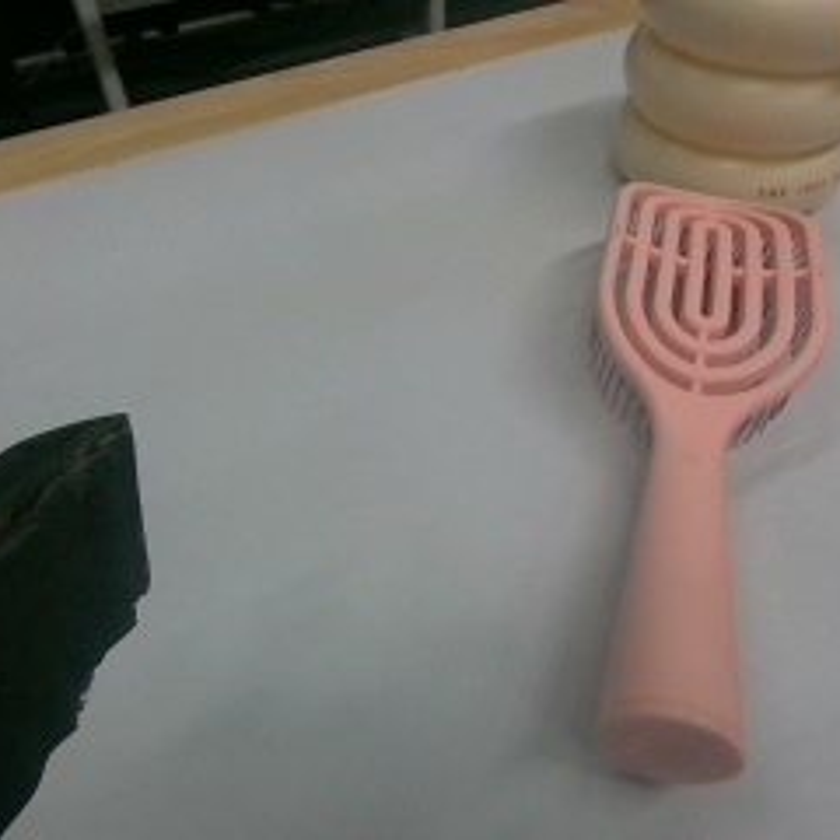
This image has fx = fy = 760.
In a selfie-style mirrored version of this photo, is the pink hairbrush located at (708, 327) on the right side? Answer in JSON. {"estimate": "no"}
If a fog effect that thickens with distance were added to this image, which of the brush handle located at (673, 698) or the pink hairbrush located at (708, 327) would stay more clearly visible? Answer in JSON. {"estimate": "the brush handle"}
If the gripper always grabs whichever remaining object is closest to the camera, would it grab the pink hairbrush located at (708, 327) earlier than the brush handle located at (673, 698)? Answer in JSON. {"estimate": "no"}
